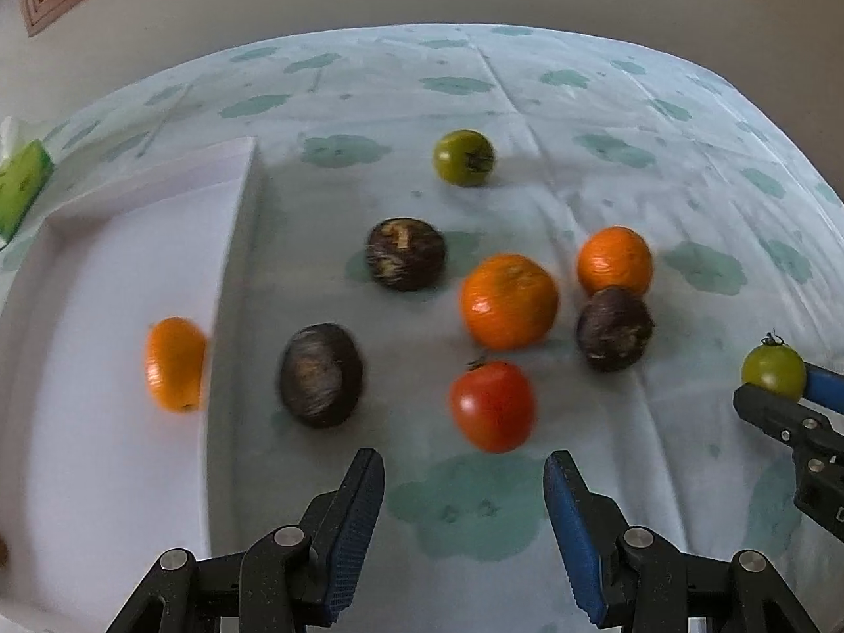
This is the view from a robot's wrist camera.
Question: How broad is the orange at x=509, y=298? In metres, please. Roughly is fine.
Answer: approx. 0.04 metres

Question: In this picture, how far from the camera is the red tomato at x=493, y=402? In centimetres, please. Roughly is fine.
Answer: approx. 14 centimetres

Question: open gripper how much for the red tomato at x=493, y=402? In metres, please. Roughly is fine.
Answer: approx. 0.03 metres

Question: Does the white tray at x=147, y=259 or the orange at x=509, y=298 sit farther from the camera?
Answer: the white tray

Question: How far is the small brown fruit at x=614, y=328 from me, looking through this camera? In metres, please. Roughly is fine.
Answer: approx. 0.16 metres

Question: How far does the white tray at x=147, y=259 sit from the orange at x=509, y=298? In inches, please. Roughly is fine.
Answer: approx. 9 inches

